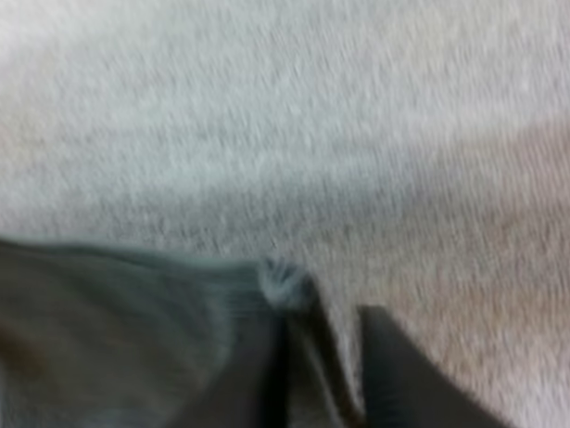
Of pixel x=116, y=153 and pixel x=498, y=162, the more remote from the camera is pixel x=116, y=153.
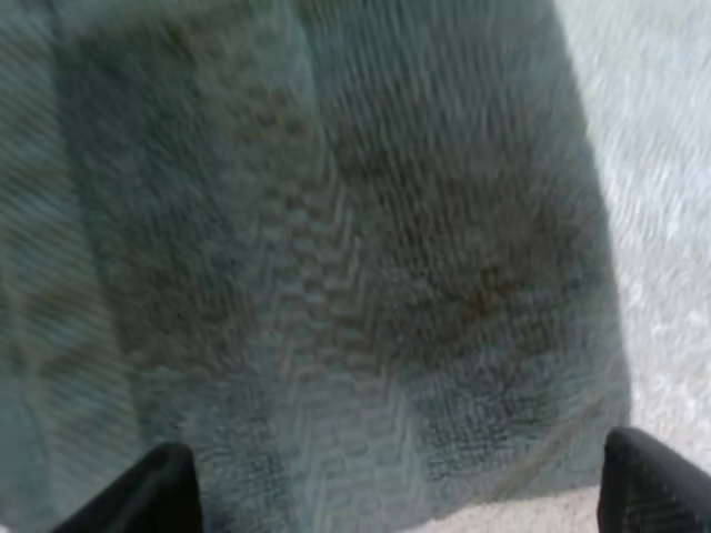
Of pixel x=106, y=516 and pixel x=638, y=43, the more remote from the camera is pixel x=638, y=43.
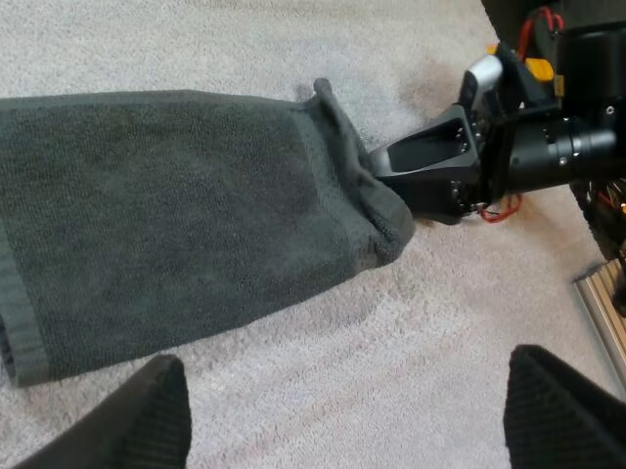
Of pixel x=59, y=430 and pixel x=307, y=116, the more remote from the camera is pixel x=307, y=116.
